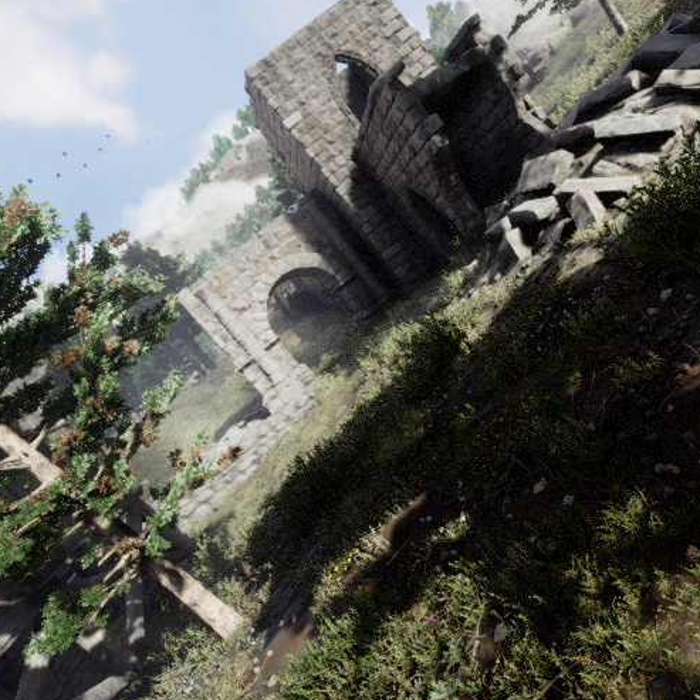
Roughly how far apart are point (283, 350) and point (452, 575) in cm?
1611

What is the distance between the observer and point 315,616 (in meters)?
4.77

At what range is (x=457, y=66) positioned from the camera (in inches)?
465

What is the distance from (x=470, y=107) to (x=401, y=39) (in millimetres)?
4796

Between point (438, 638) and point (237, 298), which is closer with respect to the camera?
point (438, 638)

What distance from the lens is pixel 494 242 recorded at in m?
10.0

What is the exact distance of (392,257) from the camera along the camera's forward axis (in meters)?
17.0

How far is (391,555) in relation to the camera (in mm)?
4398

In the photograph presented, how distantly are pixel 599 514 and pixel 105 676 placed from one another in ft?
43.0

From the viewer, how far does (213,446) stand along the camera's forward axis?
2337 centimetres

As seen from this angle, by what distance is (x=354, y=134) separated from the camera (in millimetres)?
16523

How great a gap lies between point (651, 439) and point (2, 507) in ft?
23.0

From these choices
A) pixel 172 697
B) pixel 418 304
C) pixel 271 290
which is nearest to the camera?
pixel 172 697

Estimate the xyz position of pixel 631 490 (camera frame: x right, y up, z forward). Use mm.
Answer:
(1724, -855, 2720)

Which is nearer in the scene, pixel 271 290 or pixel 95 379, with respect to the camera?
pixel 95 379

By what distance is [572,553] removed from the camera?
2782 millimetres

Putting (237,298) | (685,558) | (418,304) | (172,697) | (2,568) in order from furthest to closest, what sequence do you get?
(237,298)
(418,304)
(172,697)
(2,568)
(685,558)

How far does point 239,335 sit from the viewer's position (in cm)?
1839

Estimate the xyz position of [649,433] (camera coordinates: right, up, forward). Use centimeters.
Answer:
(199, -55, 294)

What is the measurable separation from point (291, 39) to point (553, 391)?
16931mm

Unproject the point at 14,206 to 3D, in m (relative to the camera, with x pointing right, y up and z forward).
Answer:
(-3.86, 1.67, 5.40)

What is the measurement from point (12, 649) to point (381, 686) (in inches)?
422

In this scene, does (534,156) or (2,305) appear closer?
(2,305)
